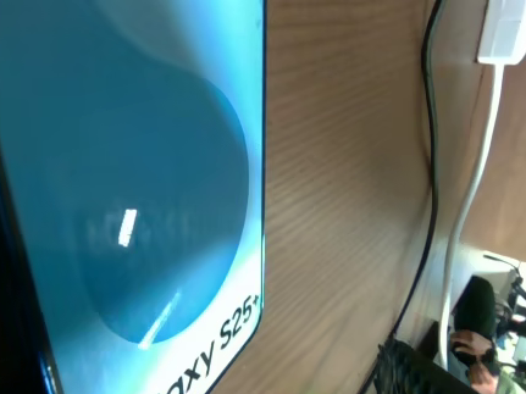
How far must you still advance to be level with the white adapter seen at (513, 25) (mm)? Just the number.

239

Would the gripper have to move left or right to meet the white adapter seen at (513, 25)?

right

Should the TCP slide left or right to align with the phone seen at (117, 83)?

left

